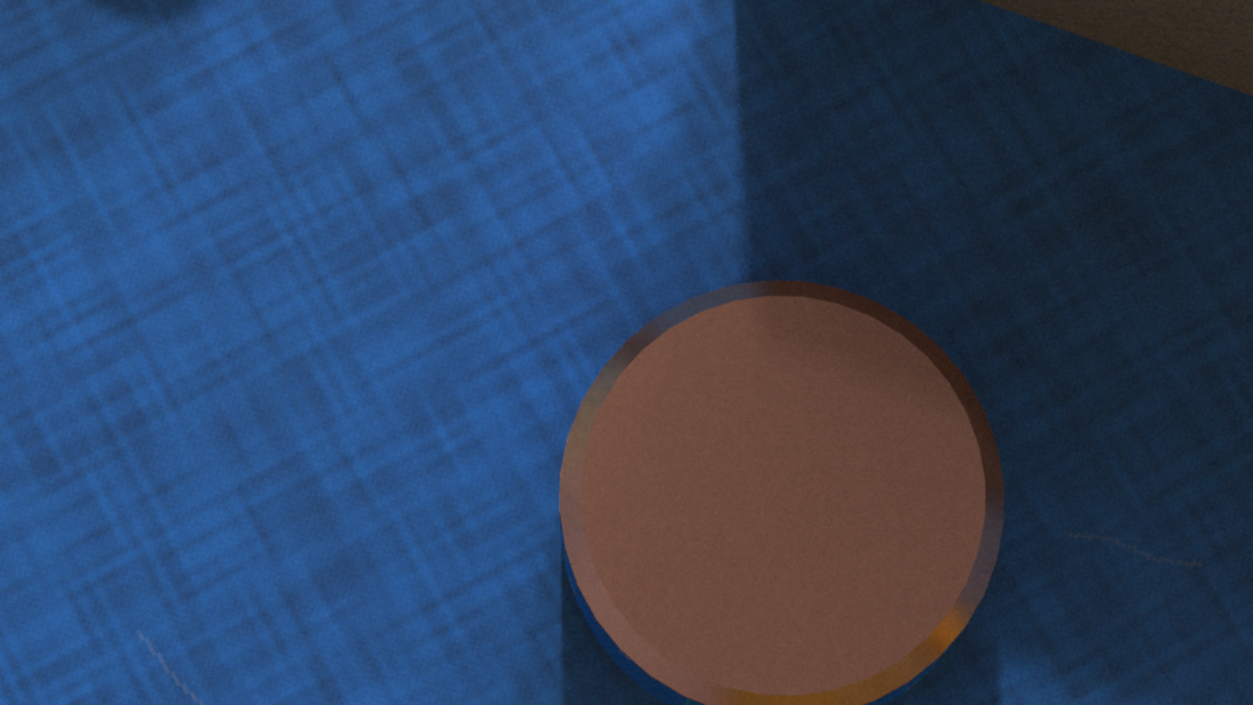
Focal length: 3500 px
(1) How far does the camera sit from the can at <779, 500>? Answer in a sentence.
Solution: It's about 26.1 in away.
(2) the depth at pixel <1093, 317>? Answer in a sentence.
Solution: The camera is 27.9 in from pixel <1093, 317>.
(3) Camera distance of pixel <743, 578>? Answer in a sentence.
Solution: It's roughly 26.0 in from the lens.
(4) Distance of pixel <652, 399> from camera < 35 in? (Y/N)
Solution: Y
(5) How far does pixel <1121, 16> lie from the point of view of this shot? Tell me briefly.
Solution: 27.6 in or so.
